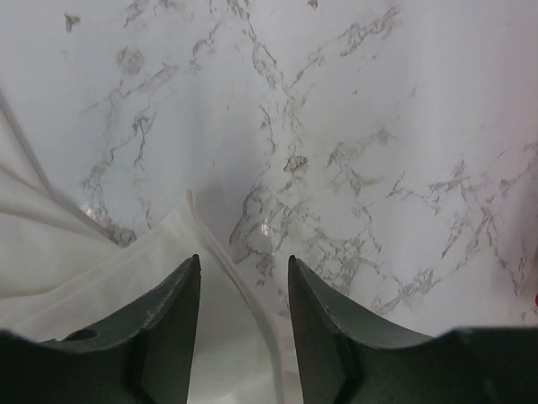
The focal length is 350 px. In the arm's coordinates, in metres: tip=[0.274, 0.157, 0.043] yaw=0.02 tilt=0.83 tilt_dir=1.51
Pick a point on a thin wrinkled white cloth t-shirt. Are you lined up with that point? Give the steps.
Thin wrinkled white cloth t-shirt: at (44, 276)
Where the gripper would land if lowered vertically: (238, 255)
Offset right in the image ≈ -0.094 m
Offset up in the image ≈ -0.008 m
Image right, in the arm's axes = (cos(yaw), sin(yaw)) = (cos(0.02), sin(0.02)) = (1.000, 0.020)
Image up, in the arm's axes = (-sin(yaw), cos(yaw)) = (-0.020, 1.000)
Move = offset right * image right + offset up * image up = -0.094 * (1.000, 0.020) + (-0.008) * (-0.020, 1.000) = (-0.094, -0.010) m
Goal = tip + move = (0.274, 0.157) + (-0.094, -0.010) = (0.180, 0.147) m
Distance to move = sqrt((-0.094)^2 + (-0.010)^2) = 0.095 m
Lined up (within 0.02 m)? 0.095 >= 0.02, so no
